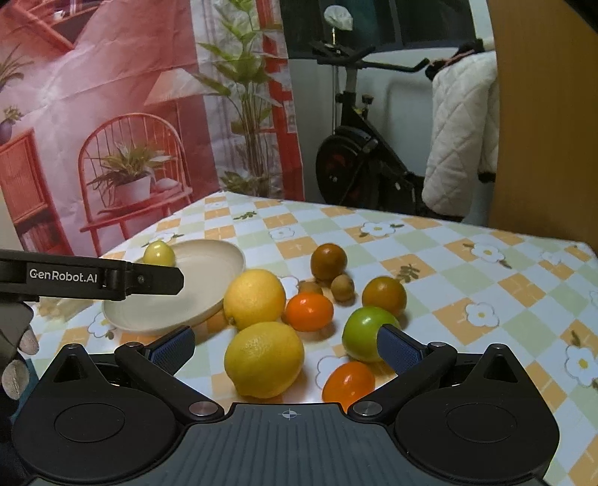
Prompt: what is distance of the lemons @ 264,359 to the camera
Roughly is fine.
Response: The camera is separated from the lemons @ 264,359 by 0.19 meters.

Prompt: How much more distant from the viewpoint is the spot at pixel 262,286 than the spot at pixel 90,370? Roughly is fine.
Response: The depth of the spot at pixel 262,286 exceeds that of the spot at pixel 90,370 by 0.19 meters.

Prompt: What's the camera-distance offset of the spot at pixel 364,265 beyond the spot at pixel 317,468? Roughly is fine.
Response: The depth of the spot at pixel 364,265 exceeds that of the spot at pixel 317,468 by 0.31 meters.

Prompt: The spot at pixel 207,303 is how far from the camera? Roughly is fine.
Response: The camera sees the spot at pixel 207,303 at a depth of 0.31 meters.

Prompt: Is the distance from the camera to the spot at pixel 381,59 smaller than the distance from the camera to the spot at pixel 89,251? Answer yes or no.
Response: no

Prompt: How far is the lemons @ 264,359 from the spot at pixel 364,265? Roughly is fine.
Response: The Euclidean distance from the lemons @ 264,359 to the spot at pixel 364,265 measures 0.21 meters.

